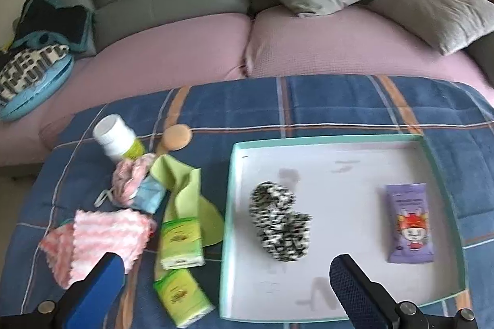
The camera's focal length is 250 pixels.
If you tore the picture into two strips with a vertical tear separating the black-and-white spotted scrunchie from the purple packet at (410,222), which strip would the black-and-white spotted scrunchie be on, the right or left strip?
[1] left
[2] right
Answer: [1]
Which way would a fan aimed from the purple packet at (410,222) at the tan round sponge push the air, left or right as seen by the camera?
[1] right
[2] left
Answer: [2]
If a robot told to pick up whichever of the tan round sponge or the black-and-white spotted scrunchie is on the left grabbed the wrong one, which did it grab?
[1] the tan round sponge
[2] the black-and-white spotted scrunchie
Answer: [2]
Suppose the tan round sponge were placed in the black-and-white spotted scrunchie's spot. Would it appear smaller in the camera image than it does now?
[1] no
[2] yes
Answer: [1]
